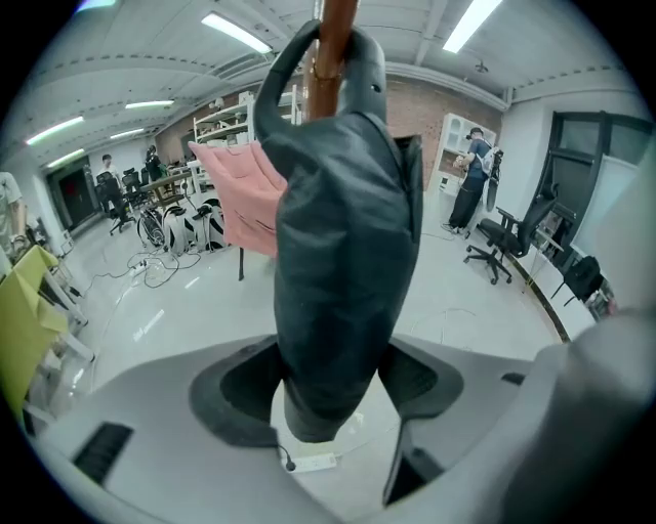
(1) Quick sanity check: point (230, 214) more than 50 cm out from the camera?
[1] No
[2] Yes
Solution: 2
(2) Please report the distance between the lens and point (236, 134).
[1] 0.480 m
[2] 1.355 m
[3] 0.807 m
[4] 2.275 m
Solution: 4
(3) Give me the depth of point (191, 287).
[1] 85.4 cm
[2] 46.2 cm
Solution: 1
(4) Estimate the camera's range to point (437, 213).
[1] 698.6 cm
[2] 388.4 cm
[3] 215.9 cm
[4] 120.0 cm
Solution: 3
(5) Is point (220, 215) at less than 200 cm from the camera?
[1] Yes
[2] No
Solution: 1
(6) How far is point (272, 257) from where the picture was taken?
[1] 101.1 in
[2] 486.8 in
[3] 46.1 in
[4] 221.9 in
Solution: 3
